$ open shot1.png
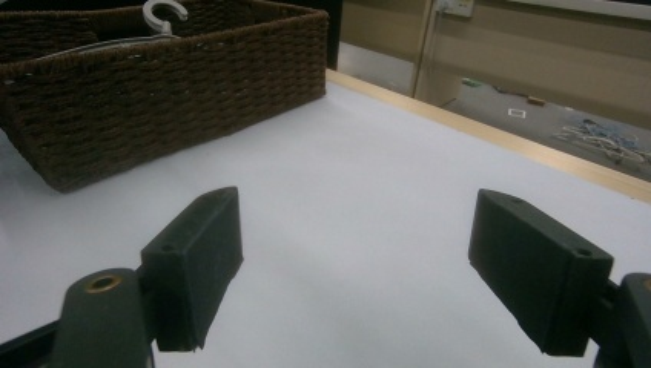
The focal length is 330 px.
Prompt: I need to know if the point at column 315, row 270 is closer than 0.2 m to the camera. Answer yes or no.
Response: No.

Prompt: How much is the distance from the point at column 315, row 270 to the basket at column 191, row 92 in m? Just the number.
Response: 0.247

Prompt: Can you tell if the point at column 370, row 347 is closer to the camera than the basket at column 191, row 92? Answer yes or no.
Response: Yes.

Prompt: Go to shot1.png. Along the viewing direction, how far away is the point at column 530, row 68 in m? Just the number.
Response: 1.399

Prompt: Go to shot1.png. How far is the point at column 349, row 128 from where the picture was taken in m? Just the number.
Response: 0.453

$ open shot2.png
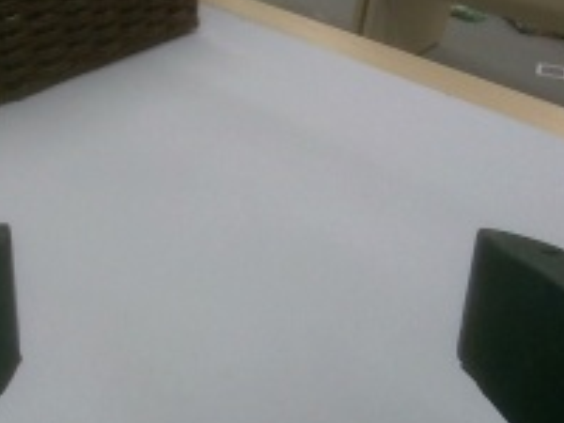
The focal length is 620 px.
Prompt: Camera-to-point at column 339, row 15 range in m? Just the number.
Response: 2.251

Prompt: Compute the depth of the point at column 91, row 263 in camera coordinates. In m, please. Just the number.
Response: 0.284

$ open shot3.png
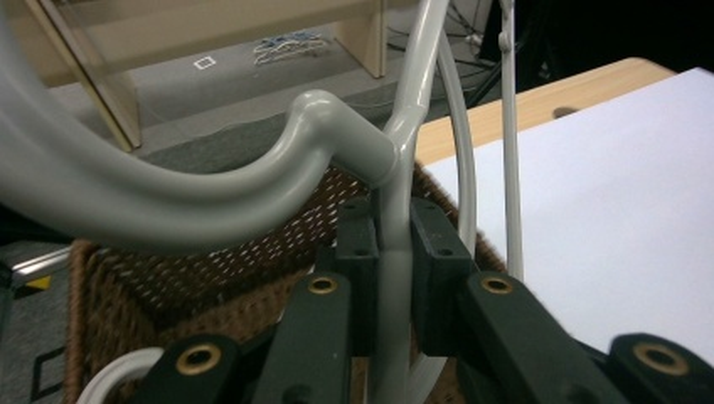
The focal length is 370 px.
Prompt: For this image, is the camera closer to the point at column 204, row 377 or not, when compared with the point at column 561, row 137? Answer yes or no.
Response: Yes.

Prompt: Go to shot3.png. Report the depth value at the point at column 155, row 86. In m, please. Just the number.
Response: 1.842

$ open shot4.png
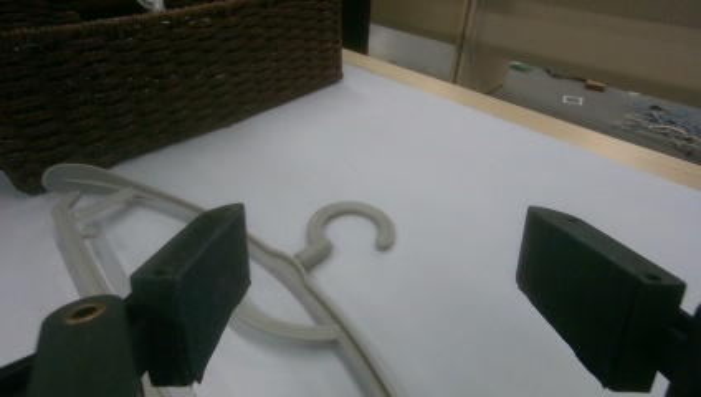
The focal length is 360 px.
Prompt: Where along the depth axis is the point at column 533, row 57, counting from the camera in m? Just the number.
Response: 1.463

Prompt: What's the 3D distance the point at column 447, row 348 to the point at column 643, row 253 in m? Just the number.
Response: 0.172

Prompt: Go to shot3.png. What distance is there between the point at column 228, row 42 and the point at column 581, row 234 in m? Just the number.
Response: 1.413

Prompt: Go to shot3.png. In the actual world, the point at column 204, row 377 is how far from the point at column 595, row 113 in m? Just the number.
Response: 0.621

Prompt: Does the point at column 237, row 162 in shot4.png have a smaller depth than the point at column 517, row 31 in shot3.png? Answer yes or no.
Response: Yes.

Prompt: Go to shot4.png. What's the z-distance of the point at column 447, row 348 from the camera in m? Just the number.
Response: 0.202

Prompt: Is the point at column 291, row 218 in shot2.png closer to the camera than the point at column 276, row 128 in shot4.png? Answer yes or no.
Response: Yes.

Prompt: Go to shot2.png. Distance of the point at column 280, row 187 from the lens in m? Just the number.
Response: 0.354

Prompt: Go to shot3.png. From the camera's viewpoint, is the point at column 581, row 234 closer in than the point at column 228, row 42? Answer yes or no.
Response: Yes.

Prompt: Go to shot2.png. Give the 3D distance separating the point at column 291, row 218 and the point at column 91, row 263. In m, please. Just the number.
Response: 0.109

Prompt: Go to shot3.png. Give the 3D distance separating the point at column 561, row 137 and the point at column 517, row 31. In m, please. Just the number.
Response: 1.189

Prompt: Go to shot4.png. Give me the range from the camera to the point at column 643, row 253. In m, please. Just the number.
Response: 0.256

